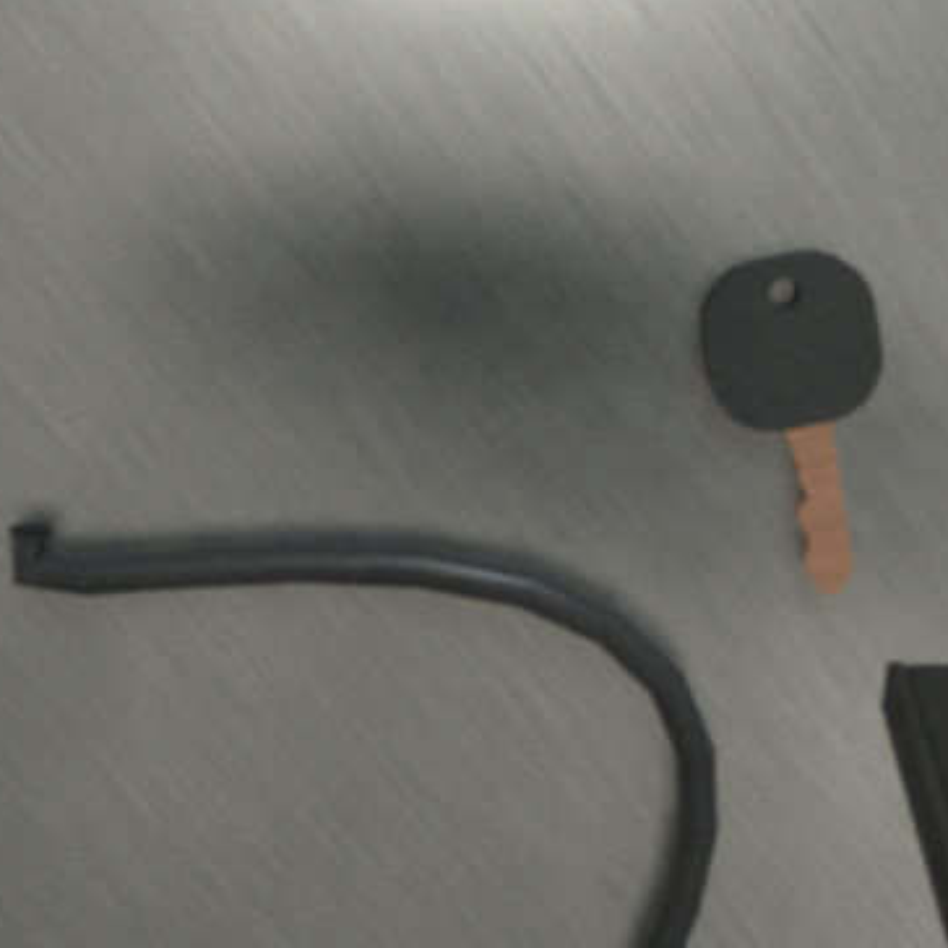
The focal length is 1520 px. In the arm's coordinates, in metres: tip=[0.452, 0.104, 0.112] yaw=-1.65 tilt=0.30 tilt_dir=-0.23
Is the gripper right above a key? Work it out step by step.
Key: at (798, 376)
Going straight down, the gripper lands at: (417, 341)
Gap right in the picture ≈ 0.049 m
Gap up in the picture ≈ -0.004 m
Picture right, in the arm's axes = (cos(yaw), sin(yaw)) = (cos(-1.65), sin(-1.65)) = (-0.079, -0.997)
Picture up, in the arm's axes = (-sin(yaw), cos(yaw)) = (0.997, -0.079)
Move = gap right × picture right + gap up × picture up = 0.049 × (-0.079, -0.997) + (-0.004) × (0.997, -0.079) = (-0.008, -0.049) m
New position = tip + move = (0.452, 0.104) + (-0.008, -0.049) = (0.444, 0.055) m
Distance to move = √((-0.008)² + (-0.049)²) = 0.050 m
Lined up (within 0.02 m)? 0.050 ≥ 0.02, so no
